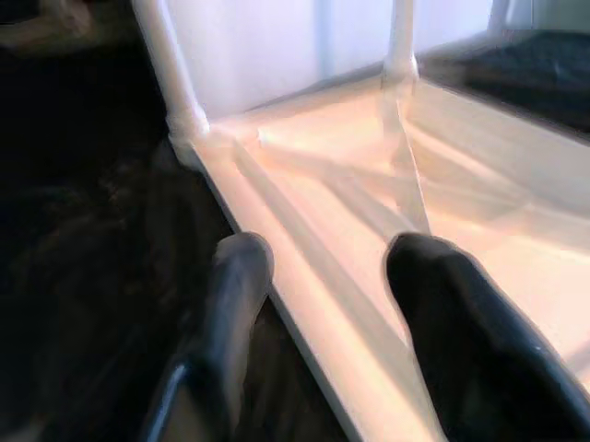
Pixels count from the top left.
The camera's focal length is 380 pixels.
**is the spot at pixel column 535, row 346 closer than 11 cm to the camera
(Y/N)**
Y

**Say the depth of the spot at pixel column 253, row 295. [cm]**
Maybe 8 cm.

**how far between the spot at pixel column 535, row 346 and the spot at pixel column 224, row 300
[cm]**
Straight line: 5 cm.

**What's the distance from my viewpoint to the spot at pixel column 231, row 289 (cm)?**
Approximately 7 cm.

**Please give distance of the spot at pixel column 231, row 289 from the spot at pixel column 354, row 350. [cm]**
Looks like 16 cm.

